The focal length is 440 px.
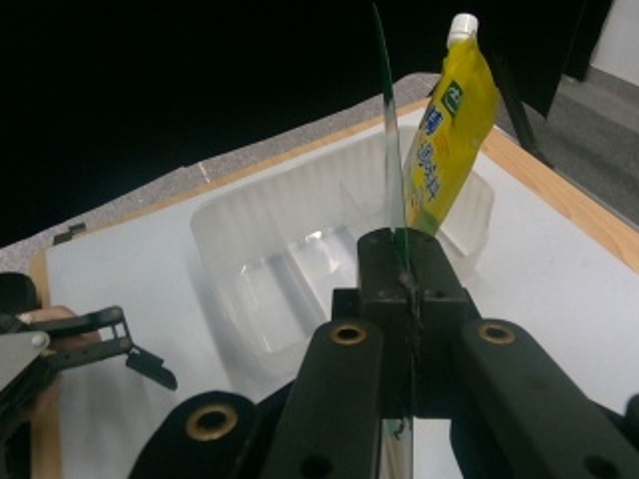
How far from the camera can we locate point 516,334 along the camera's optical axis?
68 mm

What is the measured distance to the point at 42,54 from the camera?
1050 mm

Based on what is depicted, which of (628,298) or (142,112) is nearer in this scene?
(628,298)

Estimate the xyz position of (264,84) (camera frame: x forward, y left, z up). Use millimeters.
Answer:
(1370, 168, 483)

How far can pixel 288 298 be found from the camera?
41.6 cm

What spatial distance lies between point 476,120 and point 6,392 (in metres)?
0.309

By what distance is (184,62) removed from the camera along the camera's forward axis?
1.212m

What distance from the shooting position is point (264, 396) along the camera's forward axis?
1.174 ft

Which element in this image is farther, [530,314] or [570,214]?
[570,214]

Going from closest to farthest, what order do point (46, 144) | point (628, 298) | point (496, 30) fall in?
point (628, 298) < point (46, 144) < point (496, 30)

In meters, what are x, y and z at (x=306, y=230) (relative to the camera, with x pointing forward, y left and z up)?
(0.450, 0.012, 0.009)

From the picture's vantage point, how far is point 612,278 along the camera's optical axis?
0.375 metres

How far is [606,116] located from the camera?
153.7 cm

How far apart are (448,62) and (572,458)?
12.83 inches

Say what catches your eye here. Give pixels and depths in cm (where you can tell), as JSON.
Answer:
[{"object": "yellow pouch", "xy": [446, 128], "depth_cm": 31.5}, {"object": "bin", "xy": [274, 264], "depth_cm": 44.6}, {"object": "green pouch", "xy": [390, 150]}]

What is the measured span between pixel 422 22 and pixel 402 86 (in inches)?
11.43

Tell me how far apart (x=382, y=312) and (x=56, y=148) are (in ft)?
4.471

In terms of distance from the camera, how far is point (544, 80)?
1287 millimetres
